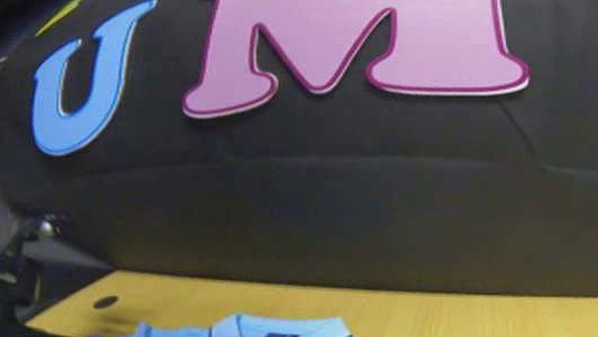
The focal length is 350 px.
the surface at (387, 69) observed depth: 34.1 centimeters
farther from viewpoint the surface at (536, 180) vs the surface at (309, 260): the surface at (309, 260)
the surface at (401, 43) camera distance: 32.5 centimeters
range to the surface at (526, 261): 35.0 centimeters
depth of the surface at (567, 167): 29.0 centimeters
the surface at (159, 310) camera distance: 49.8 centimeters
